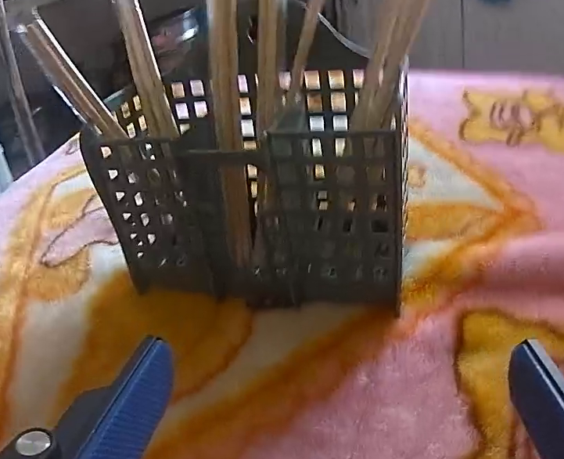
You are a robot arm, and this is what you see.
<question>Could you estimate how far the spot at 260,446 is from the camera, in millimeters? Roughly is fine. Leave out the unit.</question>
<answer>199</answer>
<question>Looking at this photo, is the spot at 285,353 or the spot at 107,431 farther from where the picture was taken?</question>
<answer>spot at 285,353</answer>
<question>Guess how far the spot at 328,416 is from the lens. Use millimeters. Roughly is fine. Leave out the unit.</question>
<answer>208</answer>
